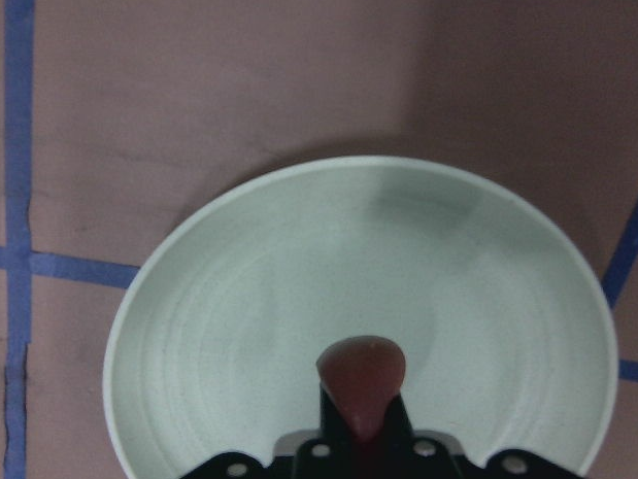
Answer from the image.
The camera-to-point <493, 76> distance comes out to 6.8in.
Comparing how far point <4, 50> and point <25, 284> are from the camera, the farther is point <25, 284>.
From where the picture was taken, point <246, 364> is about 8.0in away.
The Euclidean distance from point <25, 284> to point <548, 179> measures 8.4in.
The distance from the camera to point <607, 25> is 6.6in.
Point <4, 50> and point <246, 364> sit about 5.8in from each other.
